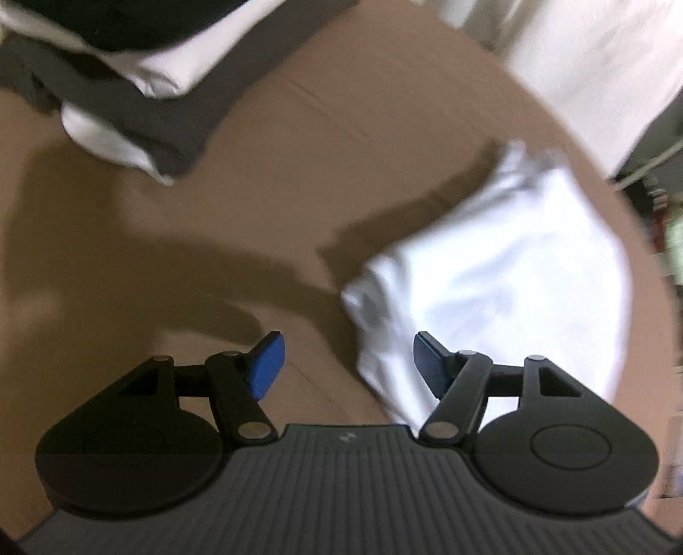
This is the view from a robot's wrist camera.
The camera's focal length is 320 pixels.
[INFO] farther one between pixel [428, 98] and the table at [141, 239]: pixel [428, 98]
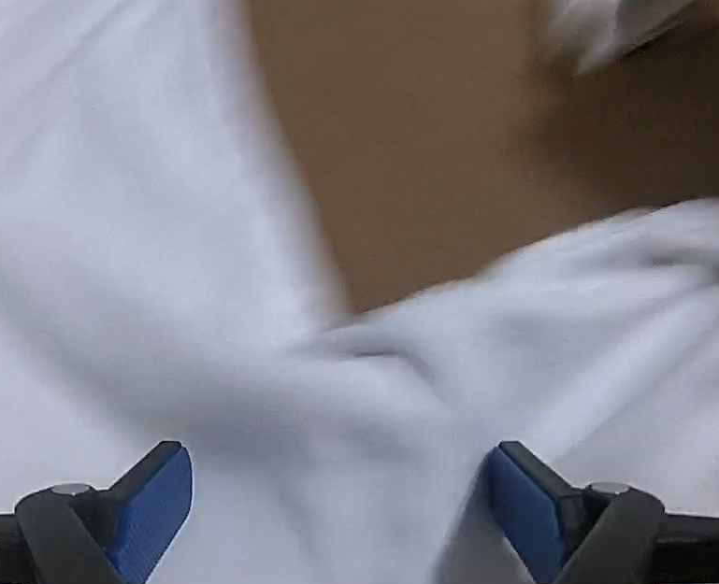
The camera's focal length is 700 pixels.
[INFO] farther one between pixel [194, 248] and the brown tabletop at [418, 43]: brown tabletop at [418, 43]
